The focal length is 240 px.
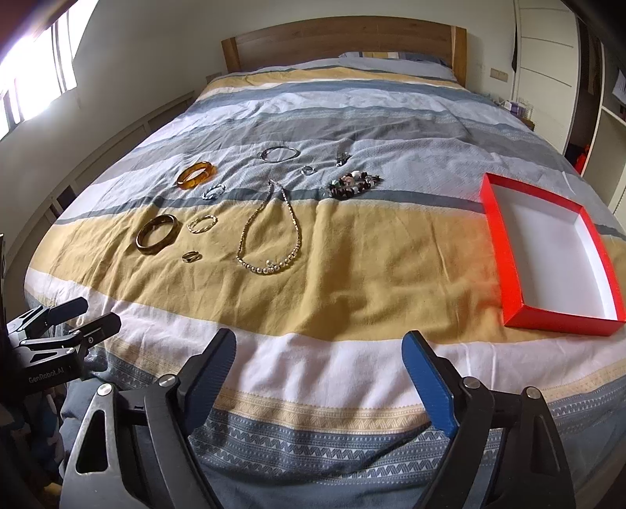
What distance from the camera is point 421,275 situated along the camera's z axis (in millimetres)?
213

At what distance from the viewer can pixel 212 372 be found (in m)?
0.082

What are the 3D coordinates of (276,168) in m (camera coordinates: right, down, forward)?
(-0.067, -0.158, 0.362)

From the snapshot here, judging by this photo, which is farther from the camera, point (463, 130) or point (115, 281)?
point (463, 130)

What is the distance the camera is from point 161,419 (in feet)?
0.160

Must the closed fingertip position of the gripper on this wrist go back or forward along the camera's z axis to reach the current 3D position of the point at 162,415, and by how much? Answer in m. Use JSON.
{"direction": "back", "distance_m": 0.079}

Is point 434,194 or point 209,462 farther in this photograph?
point 434,194

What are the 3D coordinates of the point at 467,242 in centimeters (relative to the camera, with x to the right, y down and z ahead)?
(16.6, -2.7, 23.2)

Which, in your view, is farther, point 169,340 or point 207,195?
point 207,195

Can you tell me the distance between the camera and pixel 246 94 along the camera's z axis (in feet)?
3.226

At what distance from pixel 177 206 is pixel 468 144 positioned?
535mm

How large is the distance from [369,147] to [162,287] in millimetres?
383

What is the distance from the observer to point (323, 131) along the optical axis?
453 millimetres

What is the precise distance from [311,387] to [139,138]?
198.1 cm

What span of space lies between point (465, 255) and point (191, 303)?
0.940ft

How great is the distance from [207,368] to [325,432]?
0.359ft

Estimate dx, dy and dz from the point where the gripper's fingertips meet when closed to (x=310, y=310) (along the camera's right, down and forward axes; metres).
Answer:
(-0.008, -0.001, 0.067)

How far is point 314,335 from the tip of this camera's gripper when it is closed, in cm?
6.0

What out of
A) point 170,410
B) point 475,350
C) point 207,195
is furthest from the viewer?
point 207,195

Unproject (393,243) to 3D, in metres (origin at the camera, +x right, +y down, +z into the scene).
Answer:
(0.077, -0.024, 0.239)

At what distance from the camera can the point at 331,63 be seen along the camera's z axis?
3.614ft

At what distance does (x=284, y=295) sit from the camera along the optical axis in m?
0.214

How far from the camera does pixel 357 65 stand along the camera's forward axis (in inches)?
42.94

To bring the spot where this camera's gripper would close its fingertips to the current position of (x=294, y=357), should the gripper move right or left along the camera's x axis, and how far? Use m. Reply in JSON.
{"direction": "left", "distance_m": 0.020}

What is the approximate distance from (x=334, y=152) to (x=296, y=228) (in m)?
0.198

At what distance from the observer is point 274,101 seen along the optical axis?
749mm

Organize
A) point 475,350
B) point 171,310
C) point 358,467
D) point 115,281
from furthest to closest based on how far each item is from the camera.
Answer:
point 115,281
point 171,310
point 475,350
point 358,467
